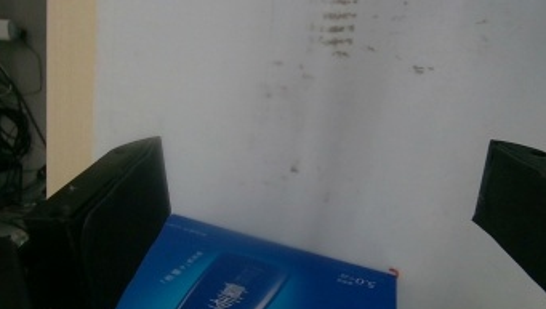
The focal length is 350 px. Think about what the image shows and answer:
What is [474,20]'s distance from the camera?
10.56 inches

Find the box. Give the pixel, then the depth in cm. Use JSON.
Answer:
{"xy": [268, 288], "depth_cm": 28.1}

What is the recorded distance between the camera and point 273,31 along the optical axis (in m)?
0.322

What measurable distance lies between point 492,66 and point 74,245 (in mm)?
310

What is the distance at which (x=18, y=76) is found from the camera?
132.4 cm

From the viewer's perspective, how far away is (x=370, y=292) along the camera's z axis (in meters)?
0.296

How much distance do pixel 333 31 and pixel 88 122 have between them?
31.4 cm

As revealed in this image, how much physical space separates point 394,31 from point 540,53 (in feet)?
0.369

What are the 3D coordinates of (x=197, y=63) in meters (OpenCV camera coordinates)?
(-0.076, -0.093, 0.352)

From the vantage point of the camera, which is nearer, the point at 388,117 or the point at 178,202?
the point at 388,117

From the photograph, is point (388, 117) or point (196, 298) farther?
point (388, 117)

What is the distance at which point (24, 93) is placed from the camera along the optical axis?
1332 millimetres

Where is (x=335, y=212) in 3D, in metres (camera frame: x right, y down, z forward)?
(0.060, 0.055, 0.335)

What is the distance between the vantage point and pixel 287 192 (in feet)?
1.138

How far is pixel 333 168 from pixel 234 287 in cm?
13.6

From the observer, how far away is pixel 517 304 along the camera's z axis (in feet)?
0.977

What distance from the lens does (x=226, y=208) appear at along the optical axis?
0.372 metres

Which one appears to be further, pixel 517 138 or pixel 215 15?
pixel 215 15
